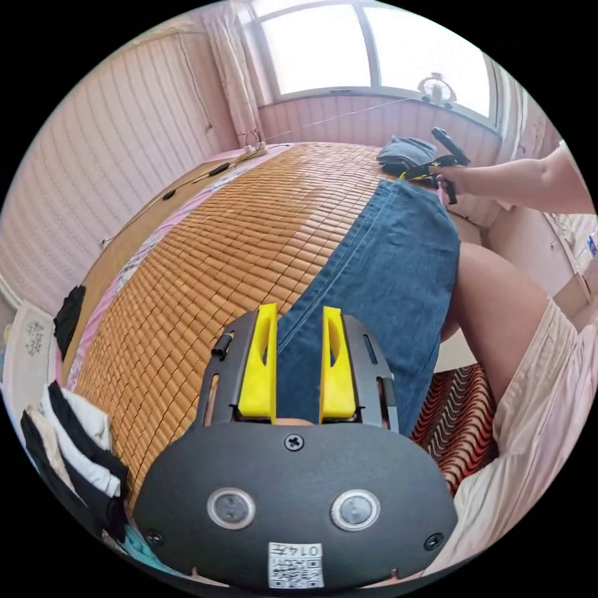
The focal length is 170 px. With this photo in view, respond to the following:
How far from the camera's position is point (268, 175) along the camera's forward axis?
820 mm

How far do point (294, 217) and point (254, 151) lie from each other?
1031mm

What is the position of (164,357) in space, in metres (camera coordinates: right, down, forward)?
(-0.391, 0.145, 0.389)

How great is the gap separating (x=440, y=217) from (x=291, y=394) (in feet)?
2.333

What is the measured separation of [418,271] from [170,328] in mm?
713

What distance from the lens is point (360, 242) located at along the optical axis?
0.462 m

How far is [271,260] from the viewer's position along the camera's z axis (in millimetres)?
494

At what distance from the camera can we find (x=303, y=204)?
0.612 meters

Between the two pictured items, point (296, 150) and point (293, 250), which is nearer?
point (293, 250)

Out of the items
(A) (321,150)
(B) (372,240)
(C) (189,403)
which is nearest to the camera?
(C) (189,403)

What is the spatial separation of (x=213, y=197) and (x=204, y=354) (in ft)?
2.892

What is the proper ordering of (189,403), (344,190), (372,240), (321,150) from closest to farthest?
(189,403), (372,240), (344,190), (321,150)

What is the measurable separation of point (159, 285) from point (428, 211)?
1.043 m

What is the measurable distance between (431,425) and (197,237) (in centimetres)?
104.2

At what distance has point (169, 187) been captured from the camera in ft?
4.211

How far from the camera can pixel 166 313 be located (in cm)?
46.3

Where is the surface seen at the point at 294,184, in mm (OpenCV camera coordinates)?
(-39, -572, 712)

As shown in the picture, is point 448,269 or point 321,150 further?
point 321,150

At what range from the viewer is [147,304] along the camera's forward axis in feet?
1.632

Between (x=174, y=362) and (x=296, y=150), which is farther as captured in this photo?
(x=296, y=150)

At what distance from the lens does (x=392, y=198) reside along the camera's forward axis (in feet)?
1.801

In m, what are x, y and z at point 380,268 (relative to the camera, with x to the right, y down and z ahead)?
(0.196, -0.095, 0.411)

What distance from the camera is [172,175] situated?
1.329m
